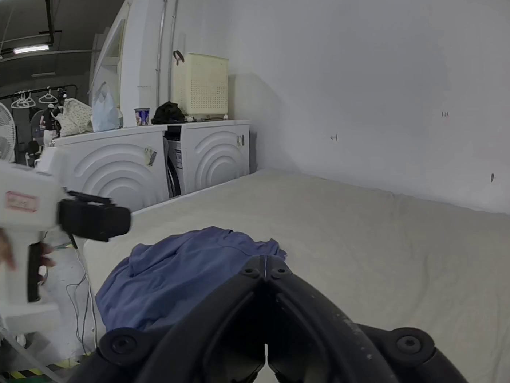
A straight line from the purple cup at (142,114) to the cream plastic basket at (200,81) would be 502 millimeters long.
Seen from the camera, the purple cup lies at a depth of 992 millimeters.
